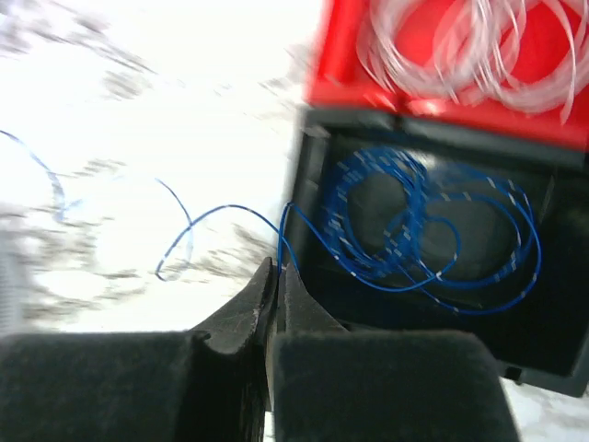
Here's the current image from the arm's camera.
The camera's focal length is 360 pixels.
point x=270, y=235 or point x=496, y=112 in front - point x=496, y=112
point x=202, y=217 z distance from camera - 28.8cm
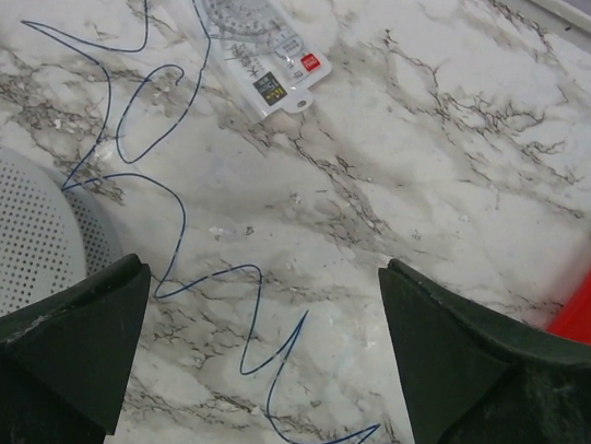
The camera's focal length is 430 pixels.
point x=451, y=404 z distance from camera - 9.1cm
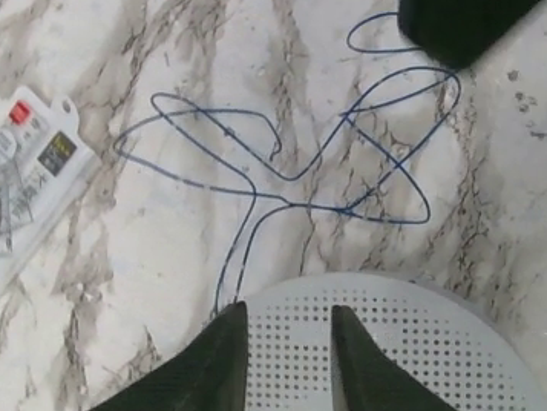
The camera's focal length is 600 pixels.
point x=212, y=134 z distance from camera - 37.6cm
